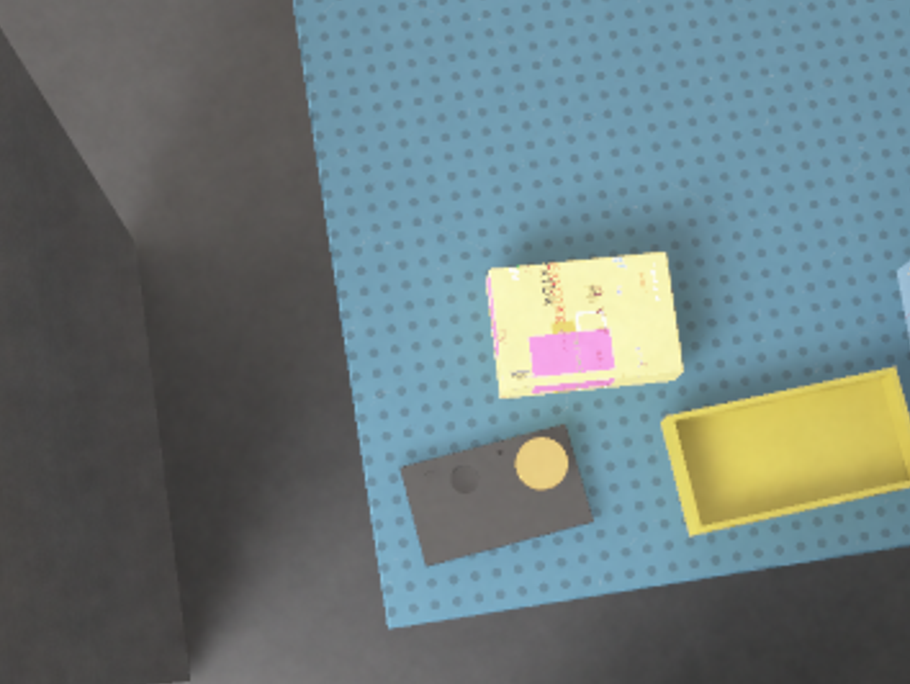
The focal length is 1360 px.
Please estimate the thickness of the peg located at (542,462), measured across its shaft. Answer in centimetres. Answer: 4cm
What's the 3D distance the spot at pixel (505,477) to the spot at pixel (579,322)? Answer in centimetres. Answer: 15cm
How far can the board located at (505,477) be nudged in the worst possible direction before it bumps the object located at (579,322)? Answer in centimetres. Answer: 3cm
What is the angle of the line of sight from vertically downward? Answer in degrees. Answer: 13°
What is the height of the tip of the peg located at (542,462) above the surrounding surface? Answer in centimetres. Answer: 1cm
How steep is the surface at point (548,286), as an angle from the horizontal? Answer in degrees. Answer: 0°
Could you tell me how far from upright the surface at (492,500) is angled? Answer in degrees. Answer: 89°
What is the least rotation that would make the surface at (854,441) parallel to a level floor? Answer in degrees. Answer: 0°
